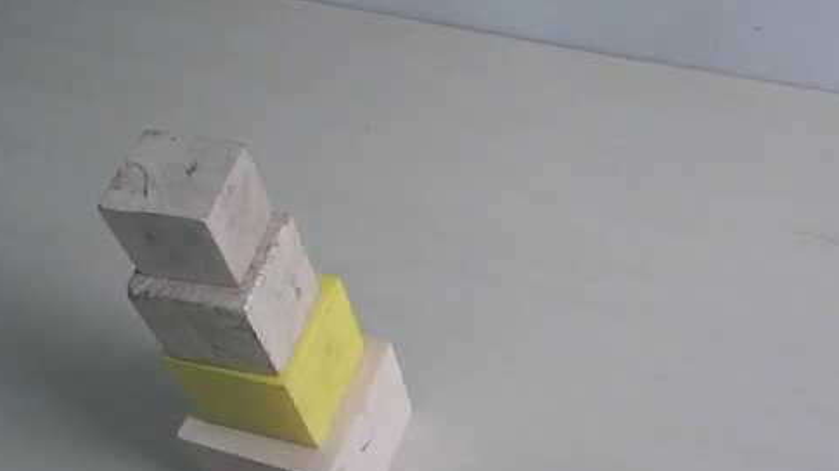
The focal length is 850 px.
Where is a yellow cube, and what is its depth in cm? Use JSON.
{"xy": [291, 404], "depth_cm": 37.3}
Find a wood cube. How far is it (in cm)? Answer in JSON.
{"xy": [187, 210], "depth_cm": 29.7}
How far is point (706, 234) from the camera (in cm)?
58.1
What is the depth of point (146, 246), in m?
0.314
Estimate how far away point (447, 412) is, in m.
0.511
